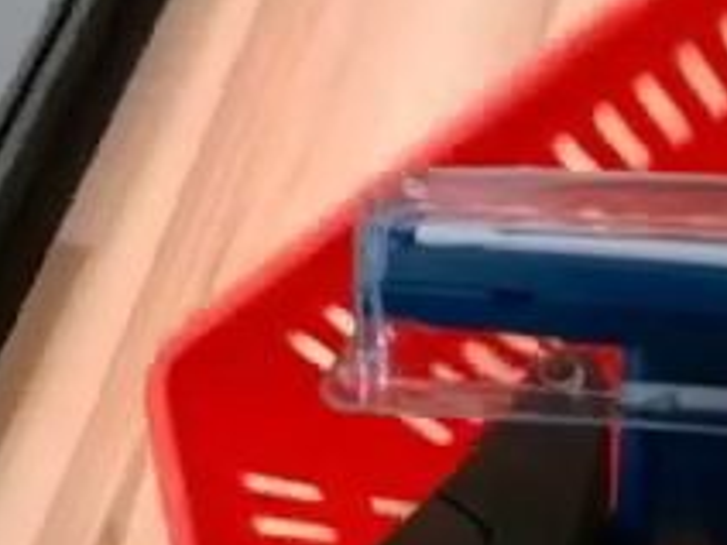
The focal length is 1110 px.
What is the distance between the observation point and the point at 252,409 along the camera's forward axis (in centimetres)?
16.4

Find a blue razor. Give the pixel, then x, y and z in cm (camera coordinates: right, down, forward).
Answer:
(718, 296), at (1.7, 0.1, 5.3)

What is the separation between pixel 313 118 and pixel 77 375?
80 mm

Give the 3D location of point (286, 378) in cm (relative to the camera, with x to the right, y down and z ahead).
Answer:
(-1.1, 1.5, 16.6)

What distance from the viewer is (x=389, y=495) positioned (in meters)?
0.177

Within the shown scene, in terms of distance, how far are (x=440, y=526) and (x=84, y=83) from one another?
254 millimetres

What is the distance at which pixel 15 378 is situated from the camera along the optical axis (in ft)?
0.924

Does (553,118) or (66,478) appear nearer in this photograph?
(553,118)

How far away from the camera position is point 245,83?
0.278 meters

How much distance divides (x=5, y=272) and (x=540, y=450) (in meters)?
0.232

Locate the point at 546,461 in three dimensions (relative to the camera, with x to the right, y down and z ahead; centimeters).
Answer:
(1.4, 1.4, 8.1)

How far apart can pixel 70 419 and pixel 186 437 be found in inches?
4.56

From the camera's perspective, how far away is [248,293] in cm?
16.0

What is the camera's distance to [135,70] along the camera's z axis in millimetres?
310

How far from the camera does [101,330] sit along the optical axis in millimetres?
270

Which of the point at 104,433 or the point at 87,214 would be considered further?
the point at 87,214

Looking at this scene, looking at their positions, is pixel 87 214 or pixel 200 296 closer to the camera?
pixel 200 296

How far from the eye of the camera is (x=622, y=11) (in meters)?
0.139
